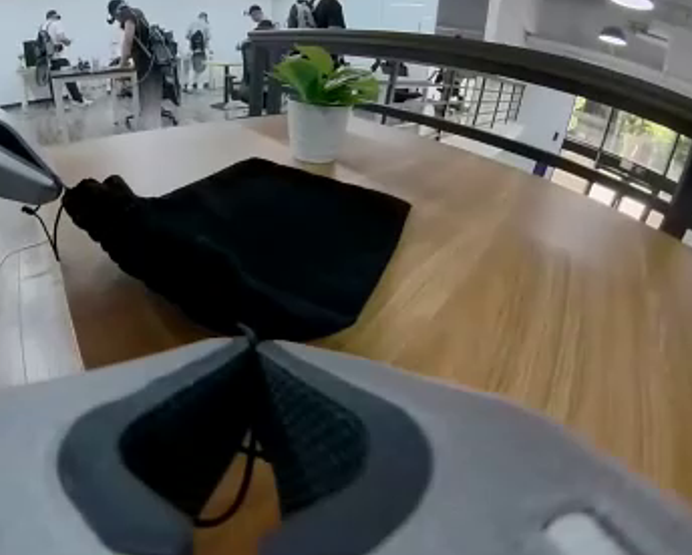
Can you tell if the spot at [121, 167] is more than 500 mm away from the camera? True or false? False.
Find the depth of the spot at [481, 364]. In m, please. 0.225 m.
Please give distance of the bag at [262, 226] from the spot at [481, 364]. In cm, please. 21.8 cm.
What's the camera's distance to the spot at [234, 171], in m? 0.371 m.
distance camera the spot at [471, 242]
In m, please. 0.356 m.
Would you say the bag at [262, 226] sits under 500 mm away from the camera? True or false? True.
